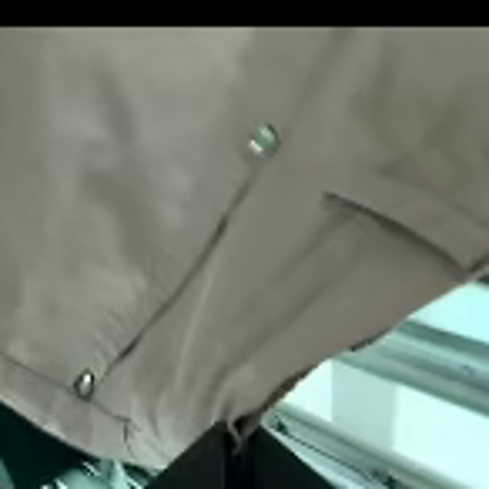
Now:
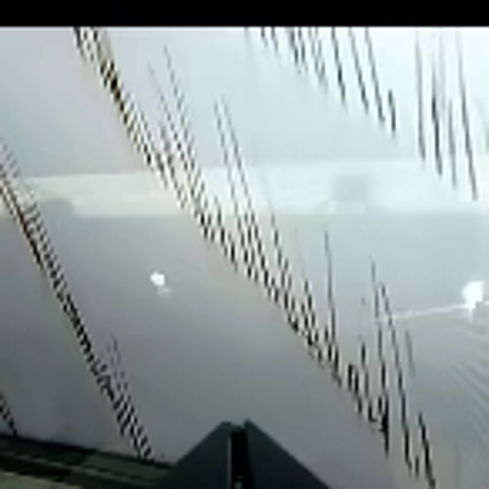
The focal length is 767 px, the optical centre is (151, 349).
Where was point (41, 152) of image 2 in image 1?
out of view
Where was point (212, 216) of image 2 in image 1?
out of view
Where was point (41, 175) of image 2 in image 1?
out of view
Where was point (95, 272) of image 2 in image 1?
out of view
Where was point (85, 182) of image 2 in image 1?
out of view
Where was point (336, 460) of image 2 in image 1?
out of view
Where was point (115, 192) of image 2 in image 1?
out of view
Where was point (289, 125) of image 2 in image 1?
out of view
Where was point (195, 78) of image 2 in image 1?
out of view
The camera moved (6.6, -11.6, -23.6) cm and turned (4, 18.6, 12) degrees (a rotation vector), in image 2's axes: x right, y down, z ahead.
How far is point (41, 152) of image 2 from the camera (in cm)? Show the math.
In image 1: out of view, so can't triangulate
Estimated depth ≈ 37.9 cm
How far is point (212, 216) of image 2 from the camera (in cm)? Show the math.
In image 1: out of view, so can't triangulate
Estimated depth ≈ 35.7 cm
